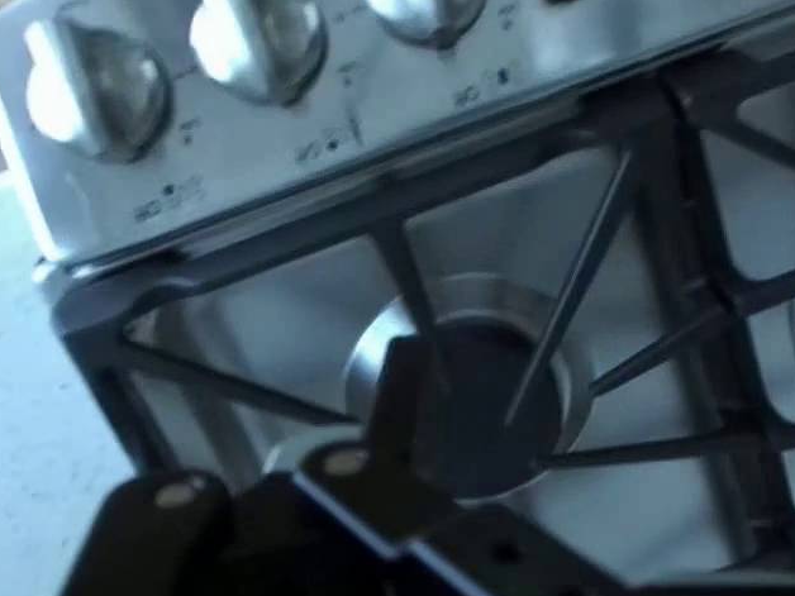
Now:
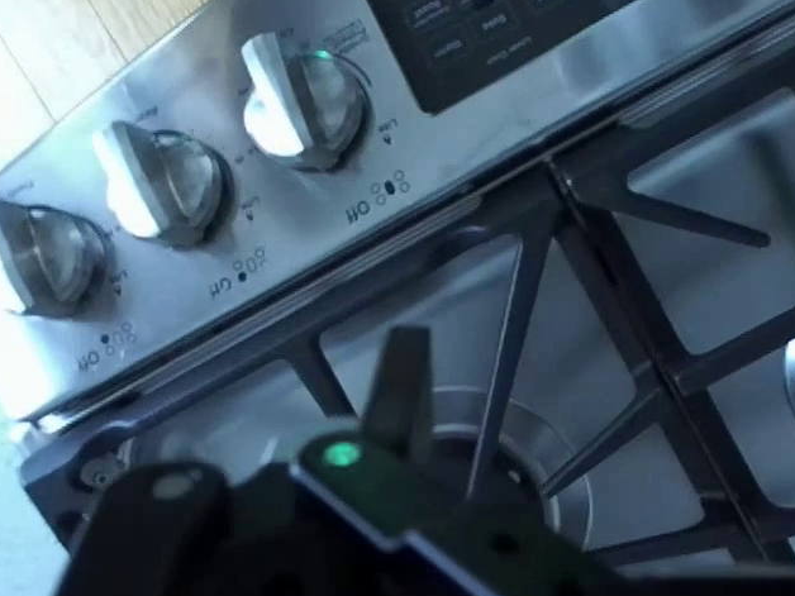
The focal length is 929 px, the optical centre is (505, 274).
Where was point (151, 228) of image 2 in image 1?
[250, 79]
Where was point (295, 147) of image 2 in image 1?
[428, 17]
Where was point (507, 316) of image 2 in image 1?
[599, 224]
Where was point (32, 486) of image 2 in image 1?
[70, 336]
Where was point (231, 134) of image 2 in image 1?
out of view
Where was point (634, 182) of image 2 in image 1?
[740, 110]
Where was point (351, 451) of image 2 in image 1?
on the gripper
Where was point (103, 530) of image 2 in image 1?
on the gripper
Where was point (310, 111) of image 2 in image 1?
out of view
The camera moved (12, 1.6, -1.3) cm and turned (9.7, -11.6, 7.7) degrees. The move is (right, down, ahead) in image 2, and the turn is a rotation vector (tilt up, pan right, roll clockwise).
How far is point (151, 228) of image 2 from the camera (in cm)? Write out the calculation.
In image 1: (250, 79)
Lens distortion: small
Corrected for the turn = (250, 79) rotated by (-9.7, 11.6, -7.7) degrees = (435, 265)
Parallax in x = 435 - 151 = 284 px
Pixels from centre = 435 - 505 = -70 px
Depth = (focal length * move right - pixels from centre * move ahead) / parallax = (929 * 12 - (-70) * (-1.3)) / 284 = (11148 - 91) / 284 = 11057 / 284 = 38.9 cm
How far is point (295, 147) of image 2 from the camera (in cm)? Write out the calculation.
In image 1: (428, 17)
Lens distortion: small
Corrected for the turn = (428, 17) rotated by (-9.7, 11.6, -7.7) degrees = (594, 180)
Parallax in x = 594 - 295 = 299 px
Pixels from centre = 594 - 505 = 89 px
Depth = (focal length * move right - pixels from centre * move ahead) / parallax = (929 * 12 - 89 * (-1.3)) / 299 = (11148 - (-115.7)) / 299 = 11263.7 / 299 = 37.7 cm
